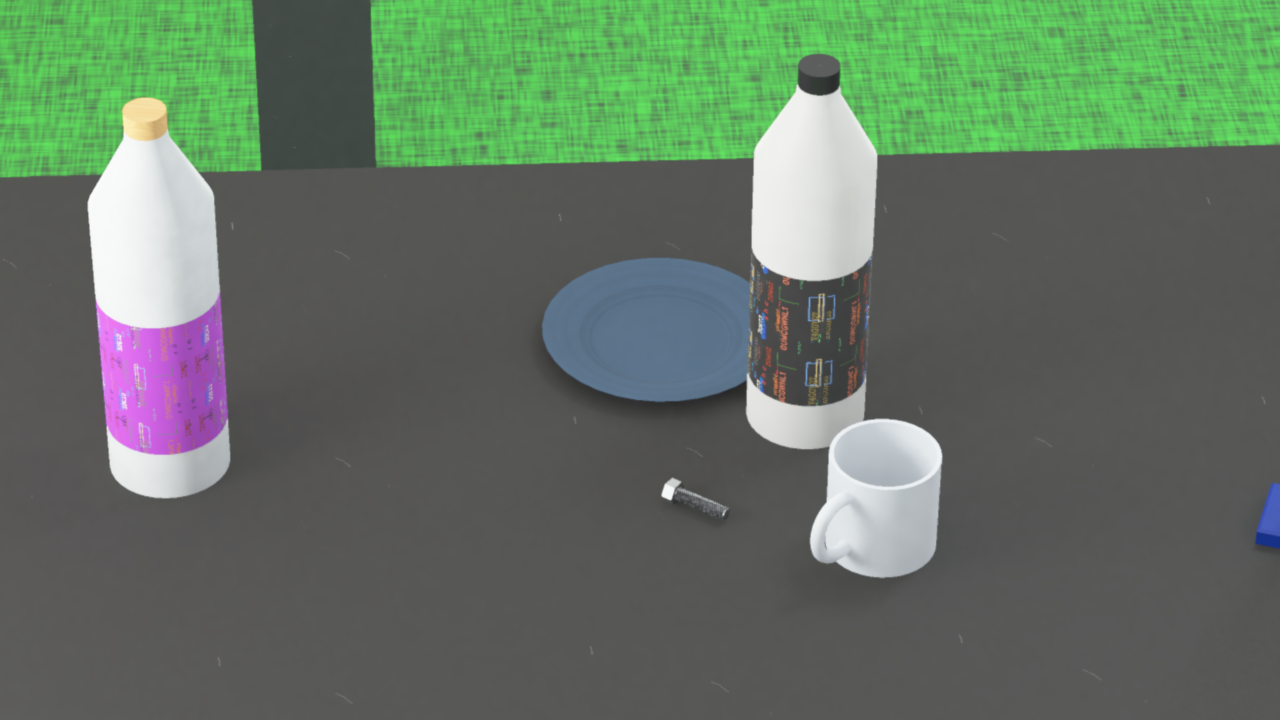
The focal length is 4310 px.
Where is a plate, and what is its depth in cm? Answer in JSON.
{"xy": [652, 329], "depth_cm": 329.9}
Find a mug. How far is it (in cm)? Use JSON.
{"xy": [880, 499], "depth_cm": 303.3}
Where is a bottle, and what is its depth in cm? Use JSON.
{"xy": [811, 265], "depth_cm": 308.9}
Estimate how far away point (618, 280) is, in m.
3.336
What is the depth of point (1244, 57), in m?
5.069
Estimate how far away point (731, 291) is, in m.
3.325
